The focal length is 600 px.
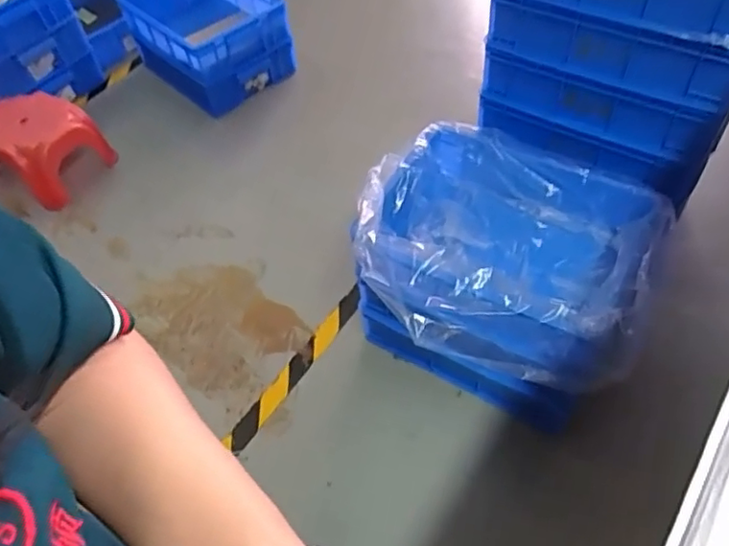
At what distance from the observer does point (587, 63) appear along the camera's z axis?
0.946 metres

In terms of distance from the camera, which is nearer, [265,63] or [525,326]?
[525,326]

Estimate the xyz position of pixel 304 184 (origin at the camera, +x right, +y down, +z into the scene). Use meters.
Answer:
(-0.182, -0.270, 1.837)

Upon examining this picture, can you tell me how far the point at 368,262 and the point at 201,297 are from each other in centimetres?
49.6

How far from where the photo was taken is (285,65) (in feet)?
5.563

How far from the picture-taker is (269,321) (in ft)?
3.930

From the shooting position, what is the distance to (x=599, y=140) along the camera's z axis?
1.019 m

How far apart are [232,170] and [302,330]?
82.8 centimetres

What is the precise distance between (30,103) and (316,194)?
0.785 m

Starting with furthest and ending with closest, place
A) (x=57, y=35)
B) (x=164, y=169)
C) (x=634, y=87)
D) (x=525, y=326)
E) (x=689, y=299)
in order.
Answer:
(x=164, y=169) → (x=57, y=35) → (x=689, y=299) → (x=634, y=87) → (x=525, y=326)

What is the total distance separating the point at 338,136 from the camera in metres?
1.785

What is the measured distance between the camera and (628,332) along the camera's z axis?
77.2 centimetres

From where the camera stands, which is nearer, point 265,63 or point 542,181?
point 542,181

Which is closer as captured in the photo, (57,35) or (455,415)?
(455,415)

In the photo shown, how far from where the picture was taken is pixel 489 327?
816 mm

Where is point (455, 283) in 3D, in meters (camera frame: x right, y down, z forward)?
(0.126, 0.014, 0.843)

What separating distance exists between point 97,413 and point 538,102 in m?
0.948

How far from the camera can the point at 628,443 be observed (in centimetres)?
95.4

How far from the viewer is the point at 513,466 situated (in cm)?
99.3

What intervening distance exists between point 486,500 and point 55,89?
4.895ft

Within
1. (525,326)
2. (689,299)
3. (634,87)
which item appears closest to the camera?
(525,326)

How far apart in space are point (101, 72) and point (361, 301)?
114.4cm

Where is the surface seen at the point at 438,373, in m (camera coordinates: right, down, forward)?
(0.138, 0.185, 1.117)
